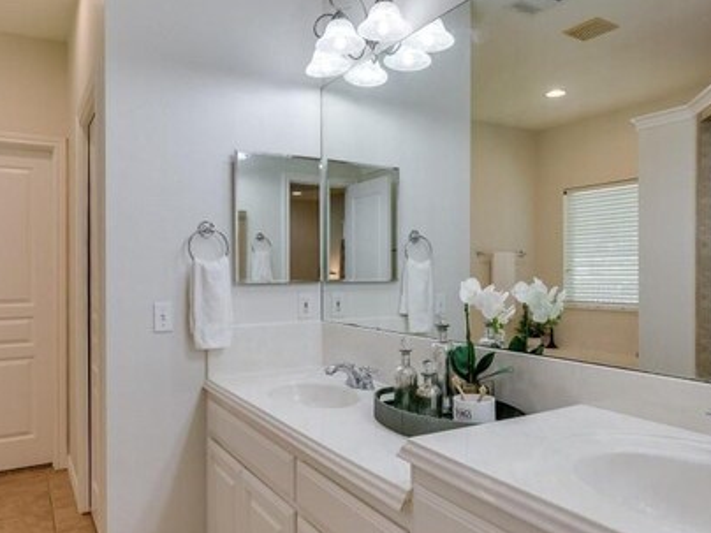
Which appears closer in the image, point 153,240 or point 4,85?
point 153,240

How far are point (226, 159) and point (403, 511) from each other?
1548 millimetres

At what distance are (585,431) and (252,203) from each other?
152 centimetres

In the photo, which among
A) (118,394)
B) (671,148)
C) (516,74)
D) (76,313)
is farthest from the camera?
(76,313)

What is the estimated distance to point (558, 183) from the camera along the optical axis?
1.49m

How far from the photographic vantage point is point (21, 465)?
10.5 ft

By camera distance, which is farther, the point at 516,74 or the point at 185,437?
the point at 185,437

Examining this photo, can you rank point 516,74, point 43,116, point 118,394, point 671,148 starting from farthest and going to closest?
point 43,116, point 118,394, point 516,74, point 671,148

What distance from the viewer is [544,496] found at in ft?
2.68

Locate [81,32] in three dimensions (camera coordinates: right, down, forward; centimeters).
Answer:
(-132, -113, 254)

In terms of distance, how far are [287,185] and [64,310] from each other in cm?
189

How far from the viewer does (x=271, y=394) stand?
6.02ft

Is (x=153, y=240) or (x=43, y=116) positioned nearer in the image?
(x=153, y=240)

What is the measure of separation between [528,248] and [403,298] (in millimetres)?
580

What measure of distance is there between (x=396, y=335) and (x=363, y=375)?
195 millimetres

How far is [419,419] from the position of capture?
135 cm

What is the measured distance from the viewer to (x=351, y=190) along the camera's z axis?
230cm

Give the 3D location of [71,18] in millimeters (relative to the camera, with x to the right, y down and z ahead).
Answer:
(-1609, -1400, 2969)

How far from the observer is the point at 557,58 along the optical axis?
59.4 inches

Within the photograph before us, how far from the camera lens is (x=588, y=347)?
1.39 meters

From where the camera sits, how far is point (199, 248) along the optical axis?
2.08 m

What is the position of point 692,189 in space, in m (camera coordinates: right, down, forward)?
(0.75, -0.17, 1.24)

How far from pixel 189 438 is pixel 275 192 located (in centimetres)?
106
